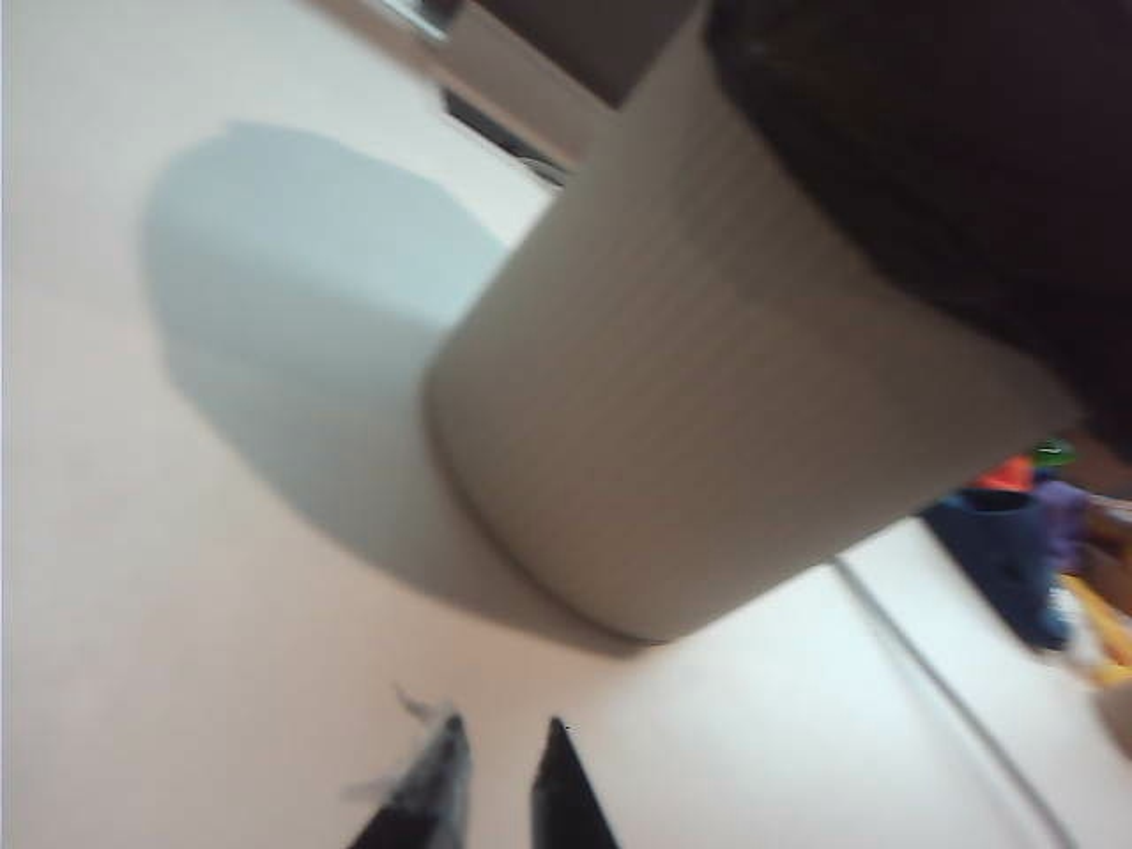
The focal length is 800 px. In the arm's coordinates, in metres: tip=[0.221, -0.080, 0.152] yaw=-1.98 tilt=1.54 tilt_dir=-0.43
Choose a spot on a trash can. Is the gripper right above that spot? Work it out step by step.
Trash can: pixel (708, 391)
Going straight down, the gripper lands: below the image
Offset right in the image ≈ 0.064 m
Offset up in the image ≈ 0.166 m
Image right, in the arm's axes = (cos(yaw), sin(yaw)) = (cos(-1.98), sin(-1.98)) = (-0.398, -0.917)
Image up, in the arm's axes = (-sin(yaw), cos(yaw)) = (0.917, -0.398)
Move = offset right × image right + offset up × image up = 0.064 × (-0.398, -0.917) + 0.166 × (0.917, -0.398) = (0.127, -0.125) m
Target = tip + move = (0.221, -0.080) + (0.127, -0.125) = (0.348, -0.205) m
Length of the move = √(0.127² + (-0.125)²) = 0.178 m
Lined up (within 0.02 m)? 0.178 ≥ 0.02, so no
